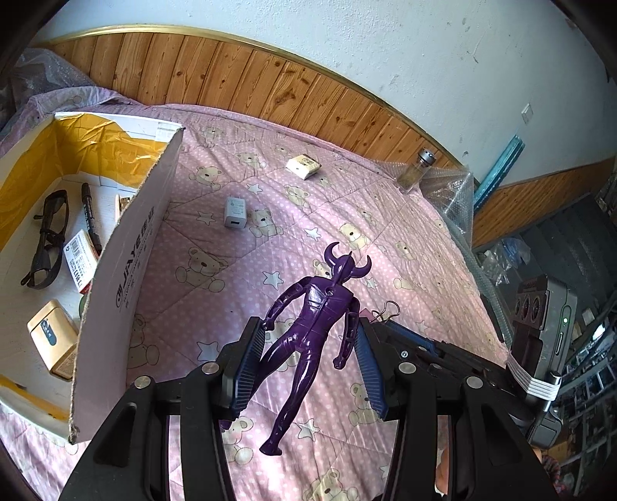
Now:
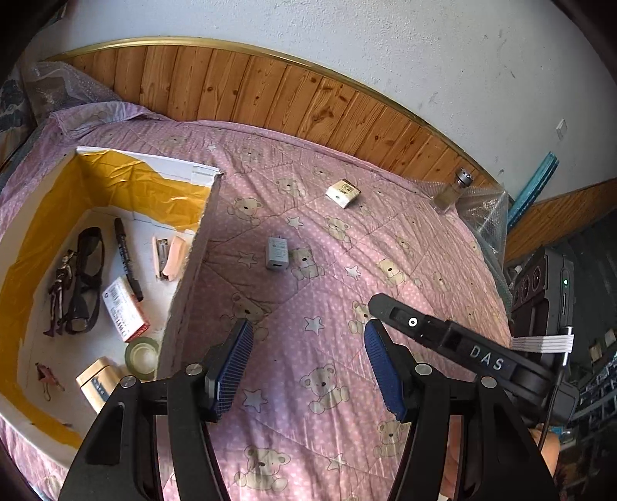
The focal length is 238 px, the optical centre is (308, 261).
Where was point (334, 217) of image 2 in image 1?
[294, 186]
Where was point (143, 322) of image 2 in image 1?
[96, 268]
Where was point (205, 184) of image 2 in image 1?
[168, 139]
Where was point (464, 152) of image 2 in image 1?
[426, 133]
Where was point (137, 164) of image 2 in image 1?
[108, 125]
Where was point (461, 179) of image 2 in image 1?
[423, 158]
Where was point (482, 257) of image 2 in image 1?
[449, 235]
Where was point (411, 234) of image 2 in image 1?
[373, 206]
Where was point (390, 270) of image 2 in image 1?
[351, 234]
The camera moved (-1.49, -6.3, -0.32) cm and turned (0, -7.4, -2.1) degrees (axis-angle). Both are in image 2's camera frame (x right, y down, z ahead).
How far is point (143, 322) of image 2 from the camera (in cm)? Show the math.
In image 1: (96, 268)
Lens distortion: too large to triangulate
Estimated depth: about 19.8 cm
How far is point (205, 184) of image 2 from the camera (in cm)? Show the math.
In image 1: (168, 139)
Lens distortion: too large to triangulate
Estimated depth: about 24.5 cm
